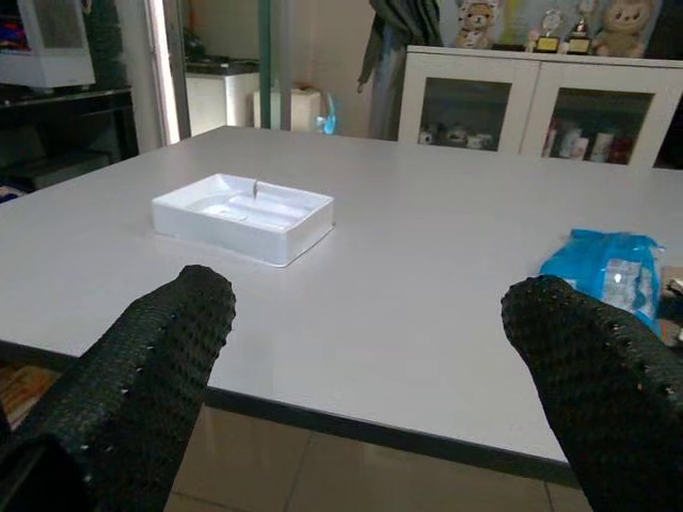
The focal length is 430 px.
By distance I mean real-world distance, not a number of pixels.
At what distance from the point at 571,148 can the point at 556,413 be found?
1.307 metres

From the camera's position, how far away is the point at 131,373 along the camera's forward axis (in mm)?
62

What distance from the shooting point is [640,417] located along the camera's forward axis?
63mm

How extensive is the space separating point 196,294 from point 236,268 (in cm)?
28.8

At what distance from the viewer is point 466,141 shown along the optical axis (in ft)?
4.063

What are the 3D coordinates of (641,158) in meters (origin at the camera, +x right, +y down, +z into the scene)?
(0.799, -0.247, 1.135)

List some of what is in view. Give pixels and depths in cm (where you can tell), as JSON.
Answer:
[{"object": "tray", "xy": [242, 218]}, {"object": "blue packet", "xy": [607, 271], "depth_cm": 32.1}]

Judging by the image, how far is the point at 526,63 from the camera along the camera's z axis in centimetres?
111.9

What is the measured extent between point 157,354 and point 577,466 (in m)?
0.075

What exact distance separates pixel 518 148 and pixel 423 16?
55.1cm

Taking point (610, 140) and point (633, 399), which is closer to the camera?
point (633, 399)

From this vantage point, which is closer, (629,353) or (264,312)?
(629,353)

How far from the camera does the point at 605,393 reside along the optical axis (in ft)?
0.231

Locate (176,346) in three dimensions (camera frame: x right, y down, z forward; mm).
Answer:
(-27, 16, 74)

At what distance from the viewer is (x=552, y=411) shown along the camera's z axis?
0.086 metres

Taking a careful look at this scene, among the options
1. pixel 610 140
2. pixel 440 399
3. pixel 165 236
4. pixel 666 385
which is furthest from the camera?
pixel 610 140

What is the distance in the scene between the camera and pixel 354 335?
0.960 feet

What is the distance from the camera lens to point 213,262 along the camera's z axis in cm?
37.2
